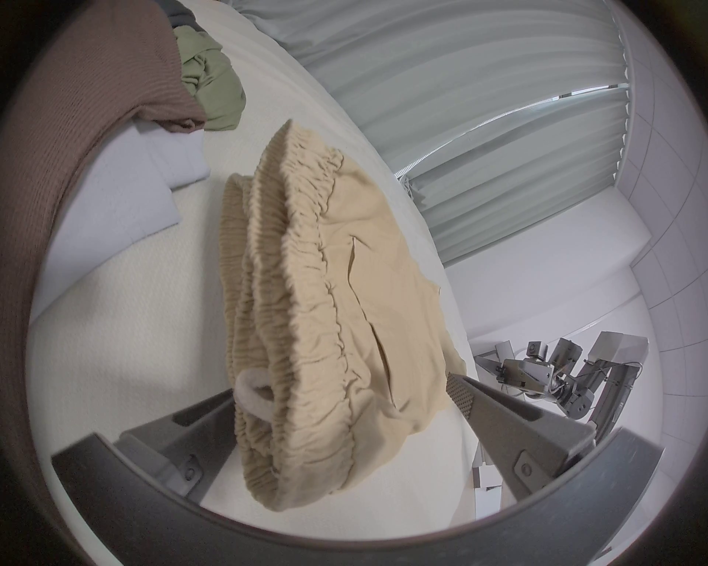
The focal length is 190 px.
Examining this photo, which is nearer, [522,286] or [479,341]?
[522,286]

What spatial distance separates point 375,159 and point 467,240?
1477mm

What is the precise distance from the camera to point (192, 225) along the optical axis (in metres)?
0.081

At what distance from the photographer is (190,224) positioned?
80 millimetres

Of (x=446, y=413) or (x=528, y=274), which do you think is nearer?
(x=446, y=413)

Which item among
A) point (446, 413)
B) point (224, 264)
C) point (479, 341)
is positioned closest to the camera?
point (224, 264)

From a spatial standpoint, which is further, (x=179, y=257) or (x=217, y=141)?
(x=217, y=141)

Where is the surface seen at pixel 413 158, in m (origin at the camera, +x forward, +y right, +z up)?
(1.073, 0.386, 0.810)

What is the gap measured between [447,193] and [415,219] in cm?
73.1

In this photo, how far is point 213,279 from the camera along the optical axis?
3.30 inches

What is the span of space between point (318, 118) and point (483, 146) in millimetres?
1264

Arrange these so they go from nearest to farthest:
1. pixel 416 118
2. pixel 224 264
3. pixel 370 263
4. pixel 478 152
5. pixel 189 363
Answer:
pixel 189 363 → pixel 224 264 → pixel 370 263 → pixel 416 118 → pixel 478 152

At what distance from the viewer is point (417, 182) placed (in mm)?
1249

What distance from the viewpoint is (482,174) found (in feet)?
3.704

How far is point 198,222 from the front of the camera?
8.4cm

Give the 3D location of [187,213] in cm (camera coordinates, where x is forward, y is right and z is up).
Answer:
(7.9, -9.0, 3.8)

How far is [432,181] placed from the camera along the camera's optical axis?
1.213 meters

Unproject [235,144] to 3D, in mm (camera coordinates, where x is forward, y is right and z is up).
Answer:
(120, -98, 115)

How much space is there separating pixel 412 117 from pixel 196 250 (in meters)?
1.264

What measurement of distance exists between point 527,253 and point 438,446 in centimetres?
228.7

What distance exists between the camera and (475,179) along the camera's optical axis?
1.178 metres

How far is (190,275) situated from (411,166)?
55.12 inches

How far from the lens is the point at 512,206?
1.363m
